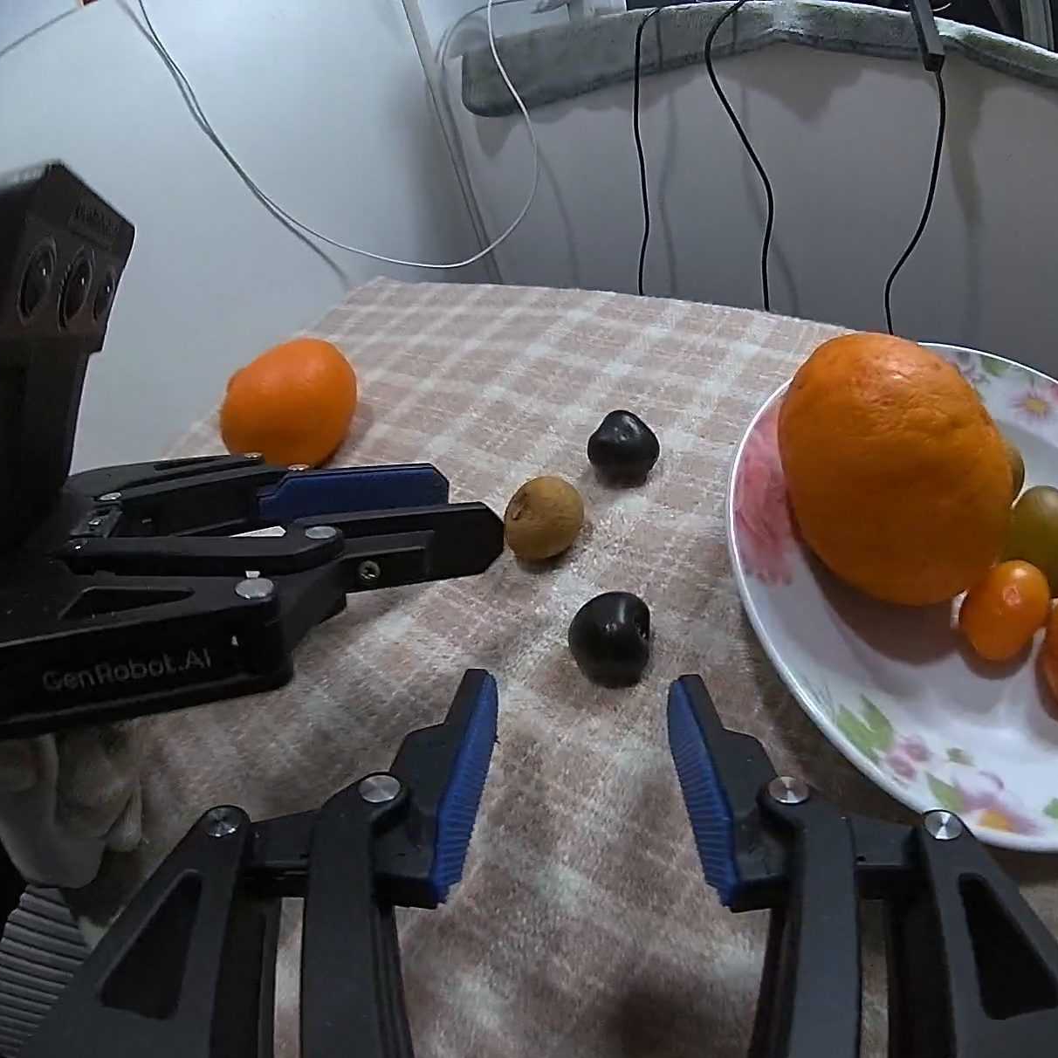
What's the camera depth reading for the plate? A rough figure will do. Approximately 10 cm.
Not the length, the width: how wide is the dark fruit near <608, 635>? A rough figure will do. Approximately 2 cm.
Estimate the true distance between the greenish-brown round fruit near <1031, 541> and the small orange near <289, 408>. A rough figure will do. Approximately 29 cm.
